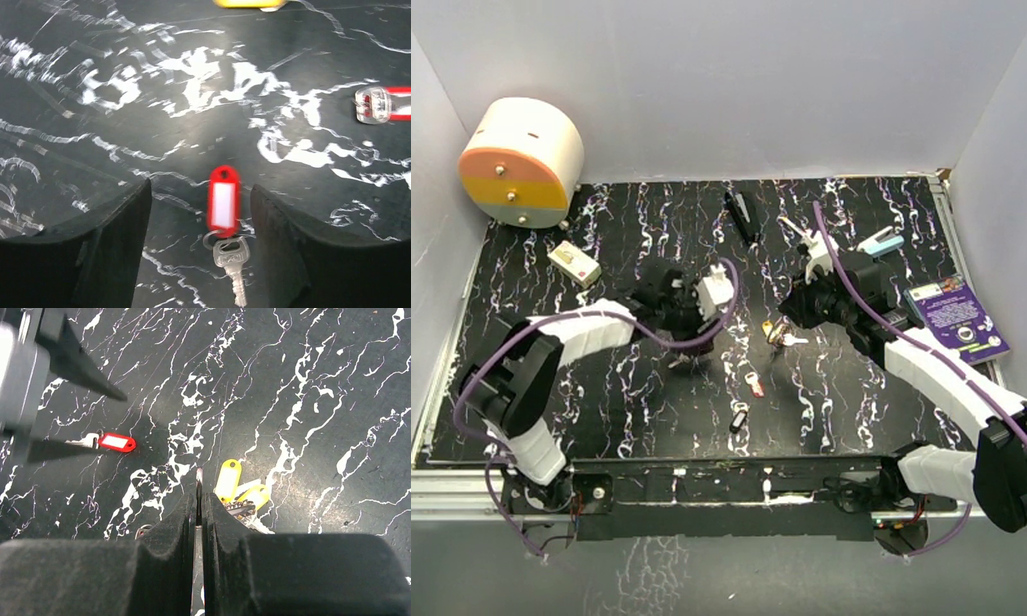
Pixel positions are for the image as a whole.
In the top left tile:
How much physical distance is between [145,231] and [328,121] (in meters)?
0.140

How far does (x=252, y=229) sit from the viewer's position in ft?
0.589

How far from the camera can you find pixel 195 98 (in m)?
0.176

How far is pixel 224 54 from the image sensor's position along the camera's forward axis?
173 millimetres

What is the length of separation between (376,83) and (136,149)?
0.564ft

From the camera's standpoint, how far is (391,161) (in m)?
0.173

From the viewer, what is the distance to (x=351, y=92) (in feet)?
0.561

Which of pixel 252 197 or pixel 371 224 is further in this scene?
pixel 371 224

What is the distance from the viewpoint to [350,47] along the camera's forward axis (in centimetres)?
16.9

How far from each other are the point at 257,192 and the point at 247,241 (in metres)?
0.065

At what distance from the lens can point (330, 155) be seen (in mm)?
174

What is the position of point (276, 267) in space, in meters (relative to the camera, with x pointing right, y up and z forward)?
(0.028, -0.042, 0.094)

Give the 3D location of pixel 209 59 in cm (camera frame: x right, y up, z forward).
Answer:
(0.6, 6.6, 17.4)

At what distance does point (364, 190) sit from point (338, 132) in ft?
0.148

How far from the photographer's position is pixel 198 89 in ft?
0.576

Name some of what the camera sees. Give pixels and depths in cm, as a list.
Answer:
- red tag (223, 202): 17.1 cm

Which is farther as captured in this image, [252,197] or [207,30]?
[207,30]
